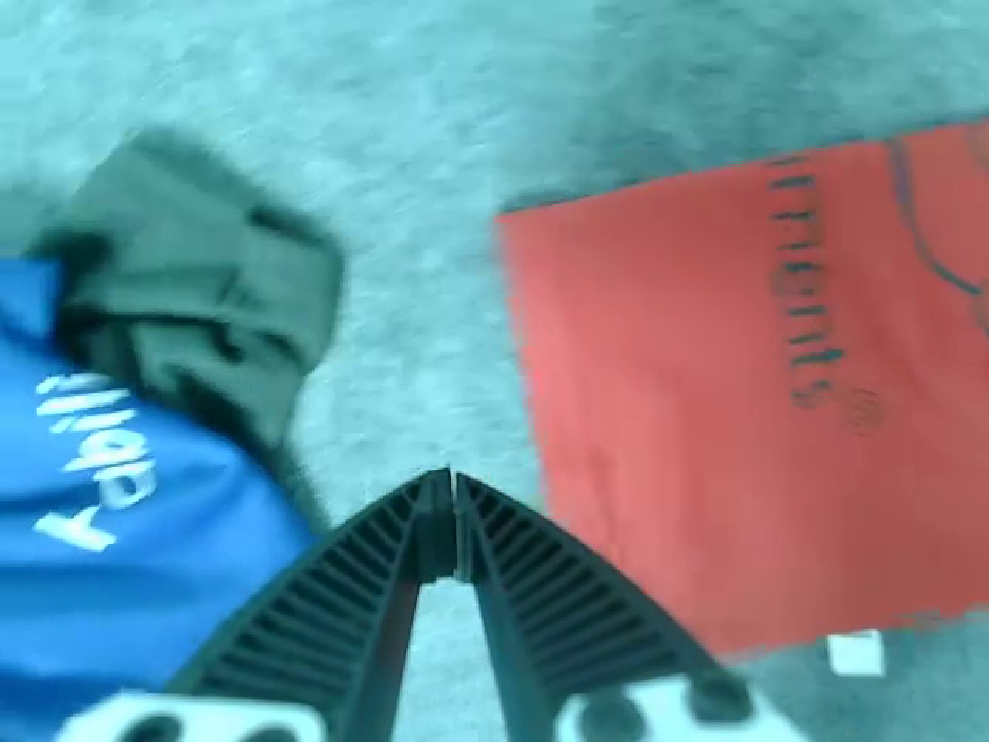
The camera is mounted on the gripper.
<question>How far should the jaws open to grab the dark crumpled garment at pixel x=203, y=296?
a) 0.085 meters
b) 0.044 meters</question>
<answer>a</answer>
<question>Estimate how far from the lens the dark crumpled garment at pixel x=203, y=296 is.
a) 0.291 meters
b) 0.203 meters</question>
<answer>b</answer>
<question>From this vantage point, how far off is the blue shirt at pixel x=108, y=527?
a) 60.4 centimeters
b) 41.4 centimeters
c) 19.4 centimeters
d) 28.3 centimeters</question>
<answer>c</answer>
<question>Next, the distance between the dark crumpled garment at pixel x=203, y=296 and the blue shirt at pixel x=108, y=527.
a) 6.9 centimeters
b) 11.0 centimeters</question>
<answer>a</answer>
